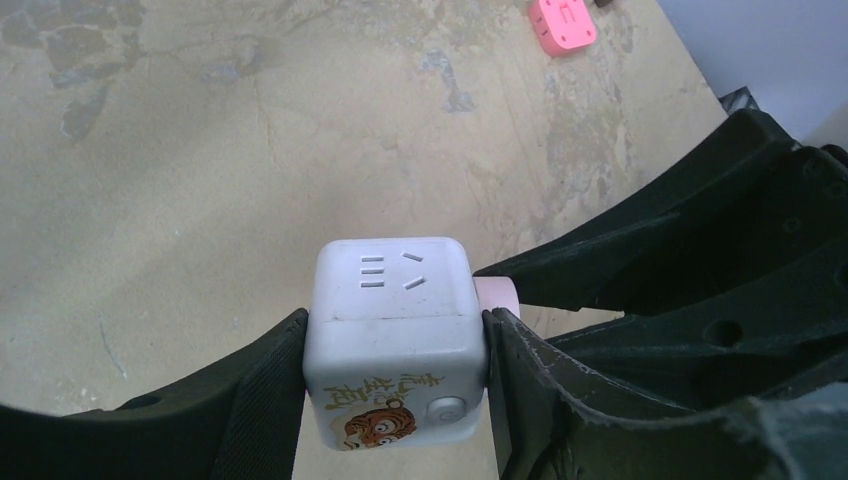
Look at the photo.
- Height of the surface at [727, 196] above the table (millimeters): 192
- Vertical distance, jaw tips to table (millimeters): 134
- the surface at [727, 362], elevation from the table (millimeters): 189
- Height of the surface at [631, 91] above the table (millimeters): 0
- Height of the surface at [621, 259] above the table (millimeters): 157
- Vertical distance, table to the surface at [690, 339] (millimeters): 191
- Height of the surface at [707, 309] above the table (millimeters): 195
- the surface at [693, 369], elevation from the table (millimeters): 180
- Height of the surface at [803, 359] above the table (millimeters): 210
